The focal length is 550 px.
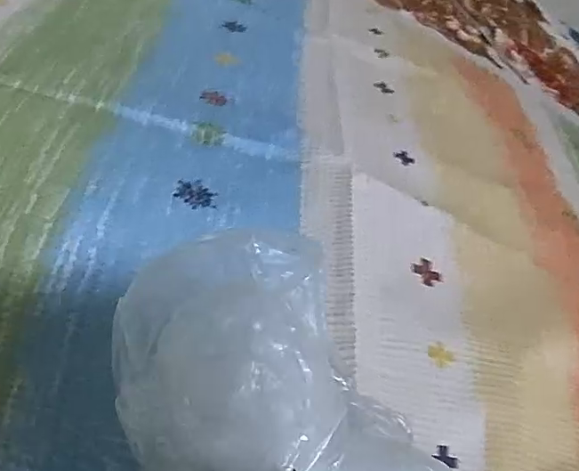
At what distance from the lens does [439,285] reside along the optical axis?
0.320 m

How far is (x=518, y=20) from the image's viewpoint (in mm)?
865

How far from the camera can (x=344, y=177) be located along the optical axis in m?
0.354

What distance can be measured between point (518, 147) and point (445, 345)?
34.3 centimetres

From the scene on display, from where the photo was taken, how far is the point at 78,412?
0.187 m

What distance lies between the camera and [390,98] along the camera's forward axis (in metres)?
0.474

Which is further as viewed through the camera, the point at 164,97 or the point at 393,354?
the point at 164,97

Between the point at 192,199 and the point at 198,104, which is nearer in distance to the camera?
the point at 192,199

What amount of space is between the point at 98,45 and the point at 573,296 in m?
0.395

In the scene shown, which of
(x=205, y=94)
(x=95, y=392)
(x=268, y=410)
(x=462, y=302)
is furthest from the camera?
(x=205, y=94)

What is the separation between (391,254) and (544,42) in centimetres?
76.8

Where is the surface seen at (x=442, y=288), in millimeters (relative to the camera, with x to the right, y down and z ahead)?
(92, 29, 320)

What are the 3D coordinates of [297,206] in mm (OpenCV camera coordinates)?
(5, -17, 315)

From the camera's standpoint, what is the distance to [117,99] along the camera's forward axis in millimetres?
324

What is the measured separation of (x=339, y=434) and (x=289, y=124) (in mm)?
273

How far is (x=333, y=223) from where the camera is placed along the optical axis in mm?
317

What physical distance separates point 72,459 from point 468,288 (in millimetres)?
251

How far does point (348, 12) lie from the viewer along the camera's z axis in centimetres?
59.4

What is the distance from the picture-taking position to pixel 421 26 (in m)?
0.699

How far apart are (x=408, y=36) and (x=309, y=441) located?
1.987ft

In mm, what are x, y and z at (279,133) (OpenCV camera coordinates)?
(-6, -68, 361)

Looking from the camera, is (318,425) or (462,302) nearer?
(318,425)

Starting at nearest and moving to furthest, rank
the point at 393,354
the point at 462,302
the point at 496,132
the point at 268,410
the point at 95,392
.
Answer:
the point at 268,410 → the point at 95,392 → the point at 393,354 → the point at 462,302 → the point at 496,132
